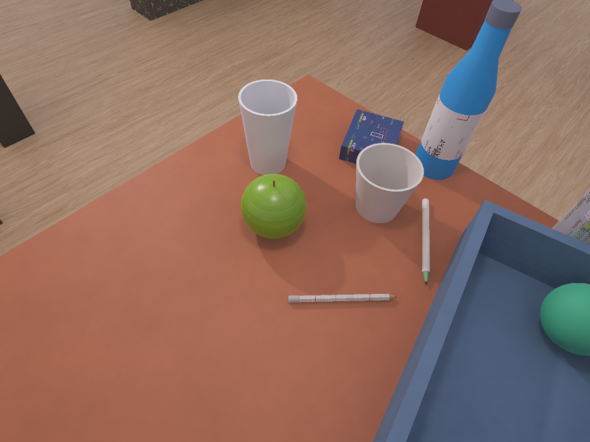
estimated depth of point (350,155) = 58.5 centimeters
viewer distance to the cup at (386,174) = 53.8 centimeters
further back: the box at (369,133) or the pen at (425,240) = the box
